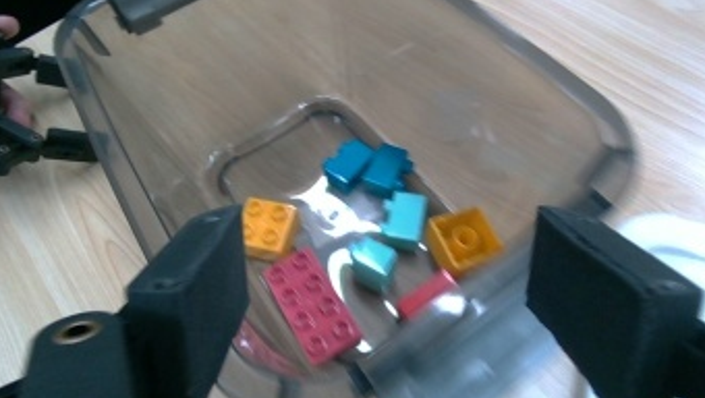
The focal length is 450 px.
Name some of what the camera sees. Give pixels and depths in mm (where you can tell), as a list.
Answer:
- long red brick (314, 303): 250 mm
- smaller red brick (428, 293)

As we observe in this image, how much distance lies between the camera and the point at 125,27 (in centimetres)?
24.3

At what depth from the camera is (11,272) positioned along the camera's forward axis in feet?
0.98

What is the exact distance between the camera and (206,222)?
0.300ft

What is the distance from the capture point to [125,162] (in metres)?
0.17

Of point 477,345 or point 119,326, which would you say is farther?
point 477,345

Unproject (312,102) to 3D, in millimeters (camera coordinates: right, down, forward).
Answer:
(-31, -74, 349)

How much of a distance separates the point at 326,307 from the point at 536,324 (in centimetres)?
13.2

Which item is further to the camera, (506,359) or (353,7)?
(353,7)

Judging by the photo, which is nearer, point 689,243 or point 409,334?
point 409,334

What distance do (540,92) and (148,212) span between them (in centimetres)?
15.5

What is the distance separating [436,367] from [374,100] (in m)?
0.23

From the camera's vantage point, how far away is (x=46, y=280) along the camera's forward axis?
0.962 feet

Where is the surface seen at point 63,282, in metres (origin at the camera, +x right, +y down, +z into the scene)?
(-0.189, 0.055, 0.291)

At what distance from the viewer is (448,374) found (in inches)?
5.38

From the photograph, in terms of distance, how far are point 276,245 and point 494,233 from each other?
0.411ft

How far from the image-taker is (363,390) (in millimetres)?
121

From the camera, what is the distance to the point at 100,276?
29.1cm
